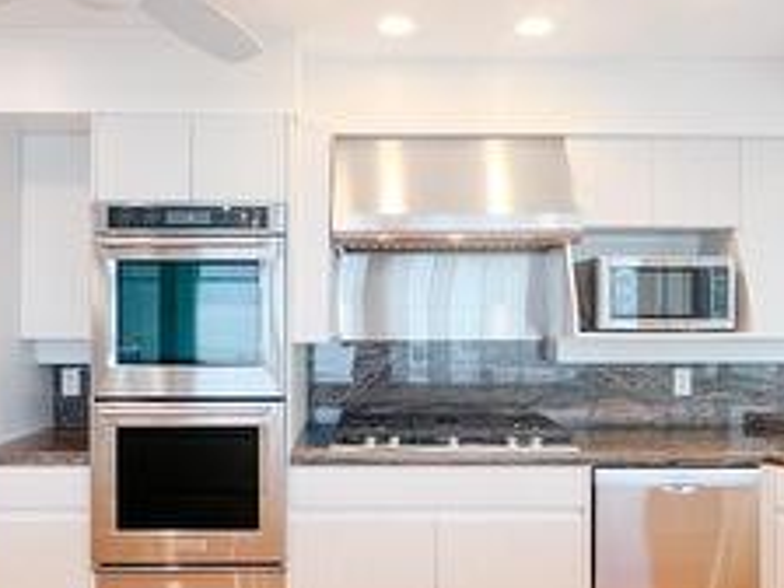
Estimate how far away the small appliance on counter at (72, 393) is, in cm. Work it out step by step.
Opposite edges: (70, 364), (70, 431)
Physical size: about 28.7 cm
Apparent size = 431 - 364 = 67 px
Focal length: about 810 px
Depth = focal length * physical size / apparent size = 810 * 28.7 / 67 = 347.0 cm
